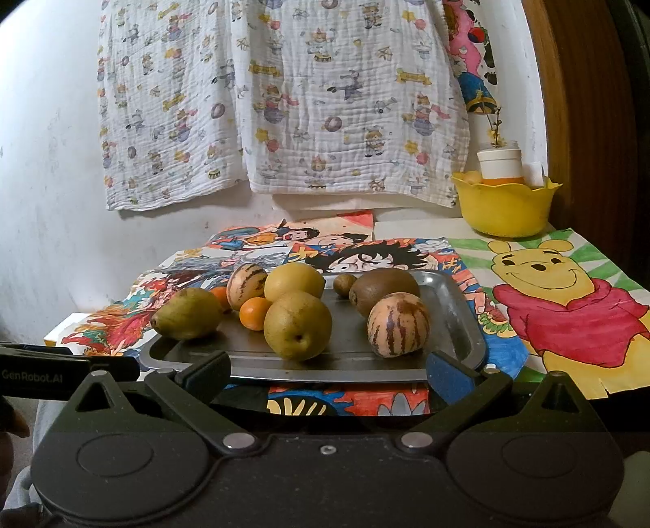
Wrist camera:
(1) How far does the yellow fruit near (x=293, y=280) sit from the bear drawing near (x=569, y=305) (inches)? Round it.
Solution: 12
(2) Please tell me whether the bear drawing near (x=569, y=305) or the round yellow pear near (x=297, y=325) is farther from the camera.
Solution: bear drawing
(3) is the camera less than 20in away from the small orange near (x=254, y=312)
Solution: yes
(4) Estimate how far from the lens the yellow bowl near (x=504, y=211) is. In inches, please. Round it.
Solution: 16
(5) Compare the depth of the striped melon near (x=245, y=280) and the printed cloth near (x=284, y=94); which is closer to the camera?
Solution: striped melon
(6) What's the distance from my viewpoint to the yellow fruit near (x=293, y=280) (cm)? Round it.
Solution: 30
